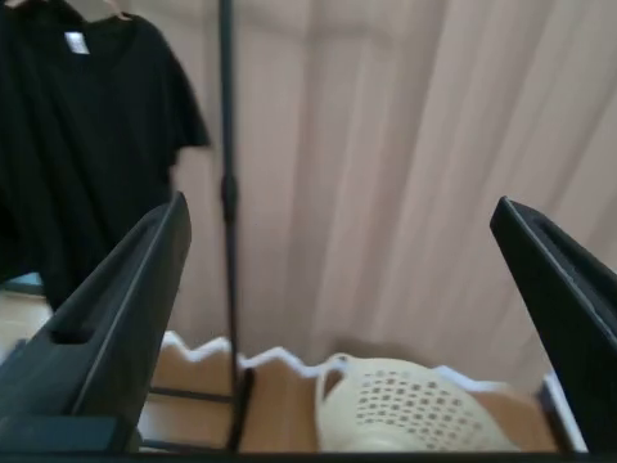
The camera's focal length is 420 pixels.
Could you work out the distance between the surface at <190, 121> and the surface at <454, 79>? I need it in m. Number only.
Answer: 0.555
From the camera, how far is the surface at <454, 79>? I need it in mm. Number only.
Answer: 812
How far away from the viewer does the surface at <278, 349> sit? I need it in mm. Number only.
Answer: 1362
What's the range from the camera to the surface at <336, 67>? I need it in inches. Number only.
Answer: 33.0
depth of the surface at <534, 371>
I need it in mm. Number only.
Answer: 1280
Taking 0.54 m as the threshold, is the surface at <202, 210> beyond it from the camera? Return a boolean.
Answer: True
